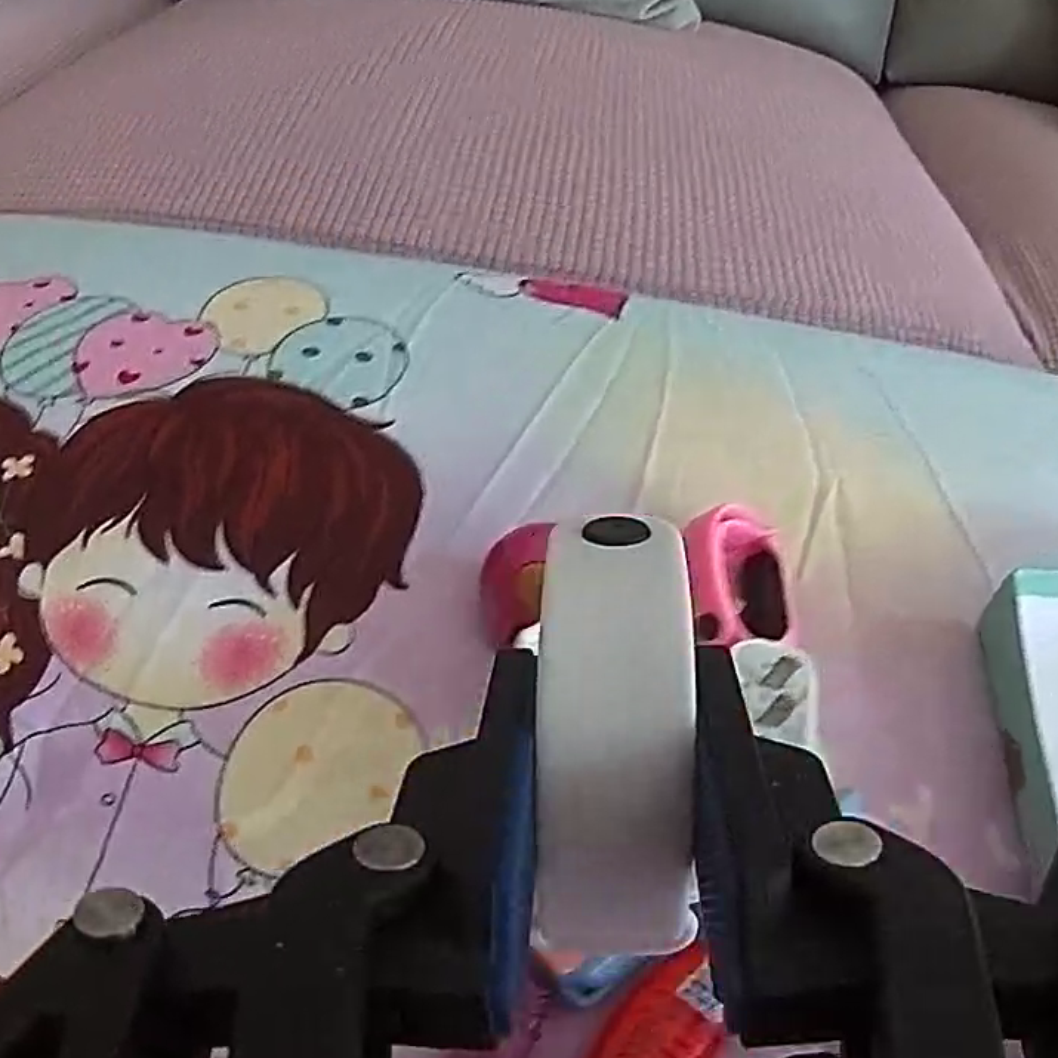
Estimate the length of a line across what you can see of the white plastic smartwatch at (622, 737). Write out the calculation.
True size ~ 1.9 cm
Opposite edges: (536, 737), (696, 737)
Size in the image = 696 - 536 = 160 px
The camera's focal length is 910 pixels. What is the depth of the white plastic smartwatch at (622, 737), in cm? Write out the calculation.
Distance = focal length * true size / size in the image = 910 * 1.9 / 160 = 10.8 cm
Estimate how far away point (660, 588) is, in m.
0.115
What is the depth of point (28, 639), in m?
0.246
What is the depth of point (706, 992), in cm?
19.7
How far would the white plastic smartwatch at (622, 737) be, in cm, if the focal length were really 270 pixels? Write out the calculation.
Distance = focal length * true size / size in the image = 270 * 1.9 / 160 = 3.2 cm
